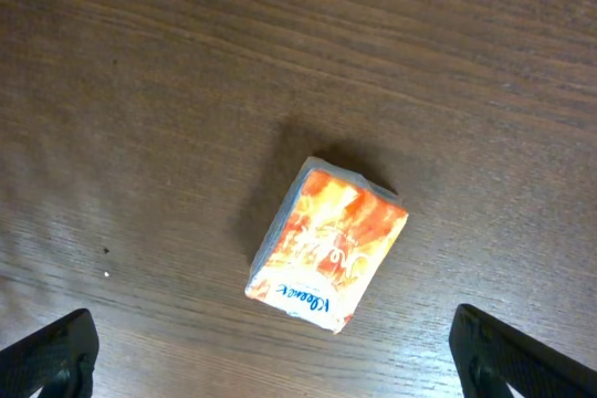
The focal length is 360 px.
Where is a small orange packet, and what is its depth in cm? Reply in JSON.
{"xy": [337, 224], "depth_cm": 16.6}
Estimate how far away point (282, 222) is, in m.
0.174
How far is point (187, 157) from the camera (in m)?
0.190
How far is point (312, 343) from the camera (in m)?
0.217
